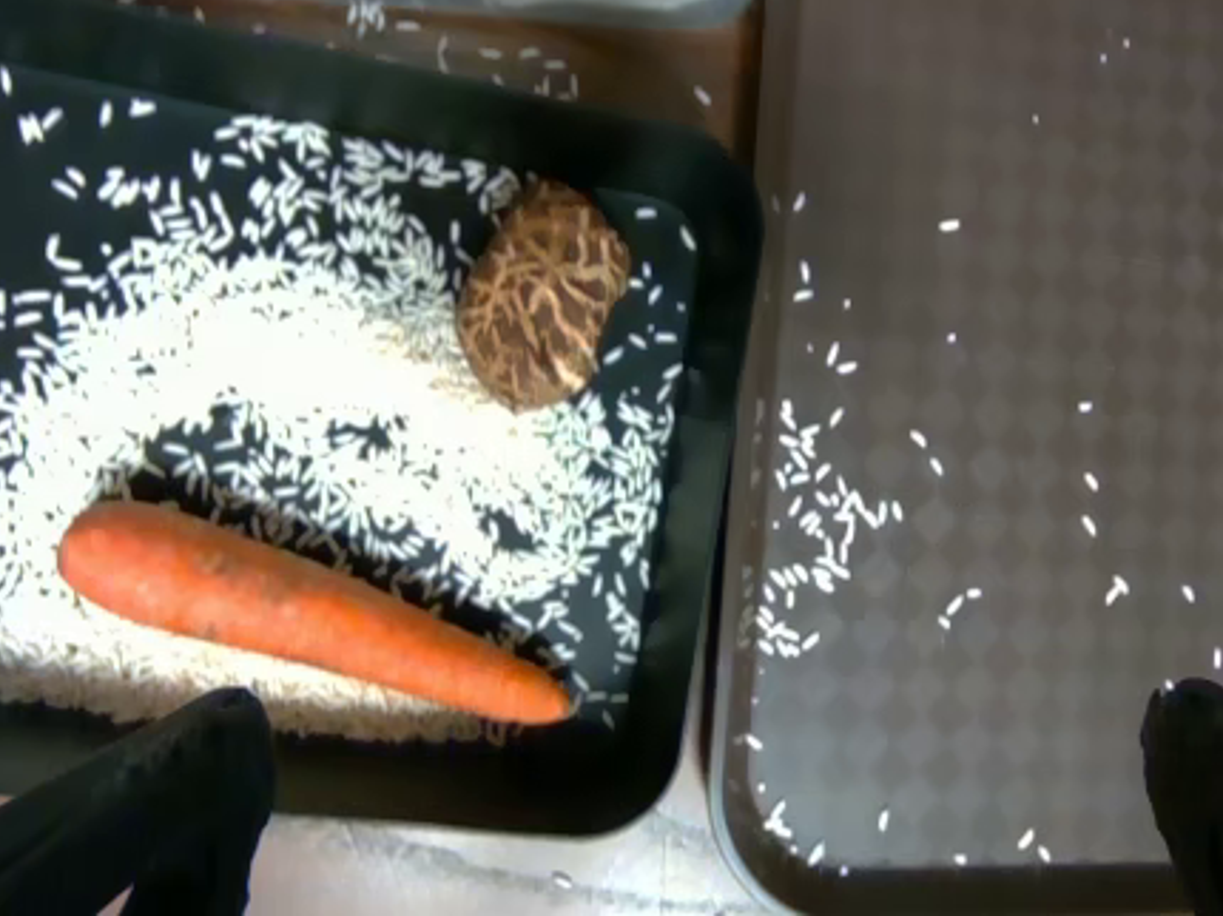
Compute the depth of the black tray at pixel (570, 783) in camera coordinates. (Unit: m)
around 0.263 m
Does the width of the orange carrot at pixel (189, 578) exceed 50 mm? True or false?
false
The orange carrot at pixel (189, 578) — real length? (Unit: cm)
around 12.9 cm
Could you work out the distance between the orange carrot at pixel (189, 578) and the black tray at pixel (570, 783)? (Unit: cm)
around 11.6 cm
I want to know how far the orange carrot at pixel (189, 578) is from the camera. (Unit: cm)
around 22.9 cm
